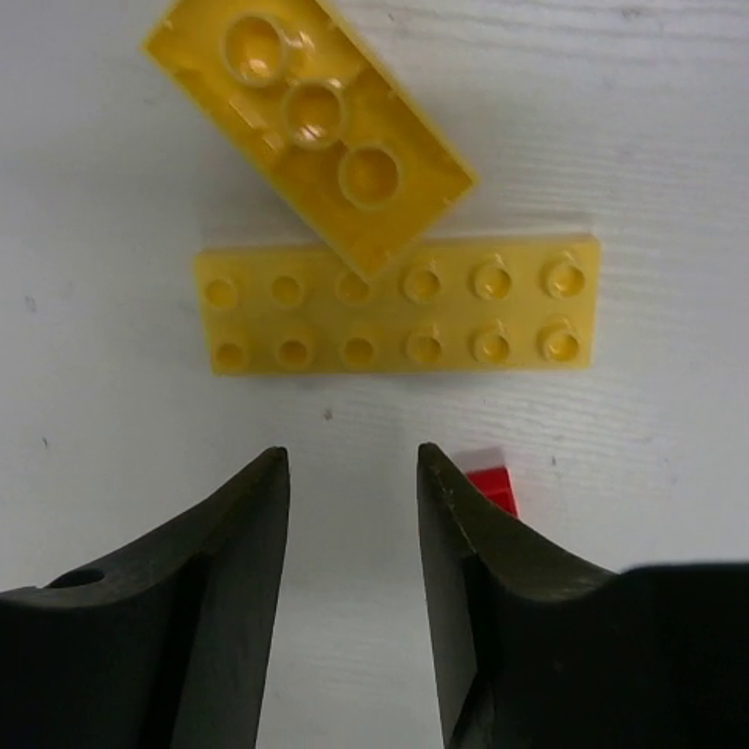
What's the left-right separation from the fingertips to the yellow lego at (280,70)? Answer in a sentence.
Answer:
The left/right gap between the gripper fingers and the yellow lego at (280,70) measures 1.2 centimetres left.
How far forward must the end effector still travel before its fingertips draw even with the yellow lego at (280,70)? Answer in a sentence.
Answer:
For the fingertips to be even with the yellow lego at (280,70), the arm must advance 3.4 centimetres.
